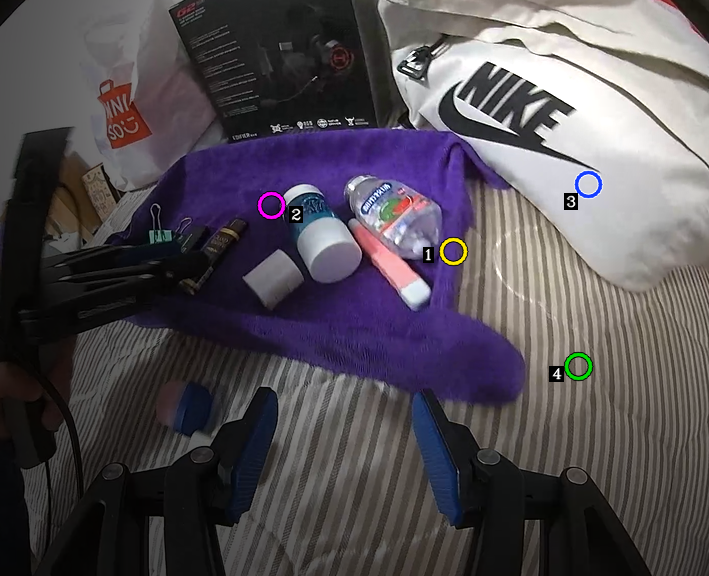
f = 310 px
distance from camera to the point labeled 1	6.7 in
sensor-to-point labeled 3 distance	5.8 in
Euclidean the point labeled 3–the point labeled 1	4.0 in
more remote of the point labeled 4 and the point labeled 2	the point labeled 2
